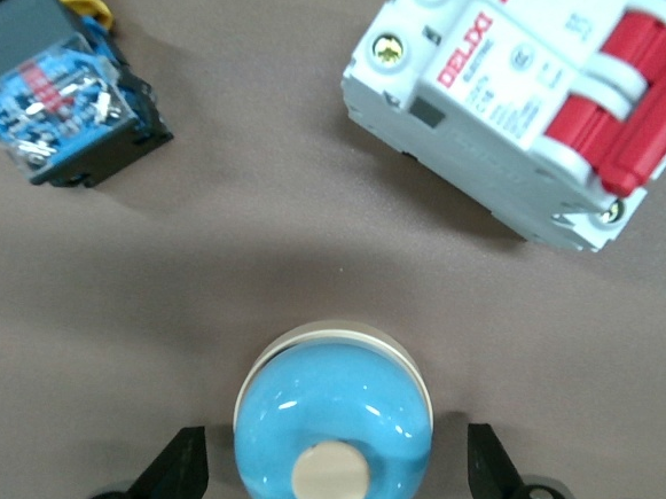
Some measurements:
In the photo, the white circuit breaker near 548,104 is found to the right of the gripper.
